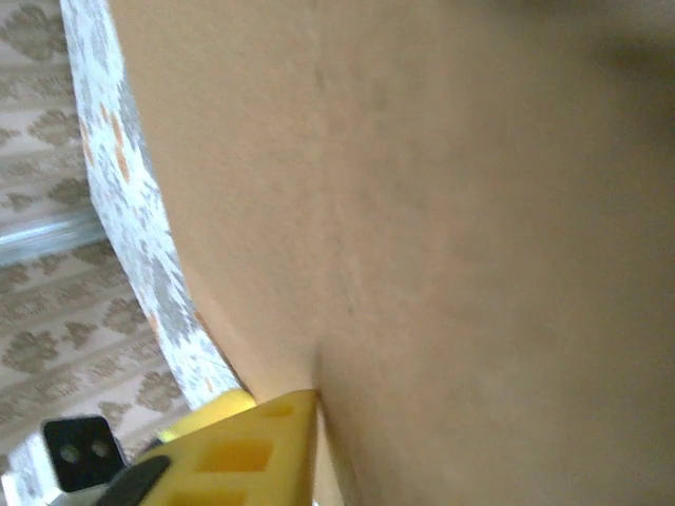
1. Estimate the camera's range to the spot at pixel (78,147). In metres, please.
0.600 m
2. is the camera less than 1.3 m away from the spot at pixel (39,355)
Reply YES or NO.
YES
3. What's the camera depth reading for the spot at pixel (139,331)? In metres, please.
0.690 m
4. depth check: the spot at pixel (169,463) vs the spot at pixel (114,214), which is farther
The spot at pixel (114,214)
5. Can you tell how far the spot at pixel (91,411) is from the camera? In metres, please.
0.610 m
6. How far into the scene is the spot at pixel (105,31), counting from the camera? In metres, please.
0.328 m
